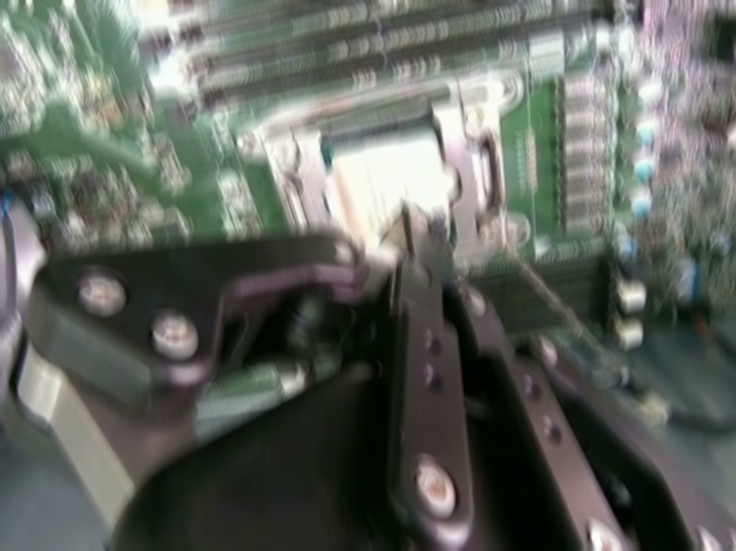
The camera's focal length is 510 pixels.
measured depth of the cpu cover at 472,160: 17.9 centimetres
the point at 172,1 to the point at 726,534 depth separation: 7.8 centimetres
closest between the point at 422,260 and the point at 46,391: the point at 46,391
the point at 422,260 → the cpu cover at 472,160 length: 6.5 centimetres
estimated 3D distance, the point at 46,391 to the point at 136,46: 13.7 centimetres
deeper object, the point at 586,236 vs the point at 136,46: the point at 586,236
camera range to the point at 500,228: 19.9 centimetres
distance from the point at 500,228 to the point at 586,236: 3.8 centimetres
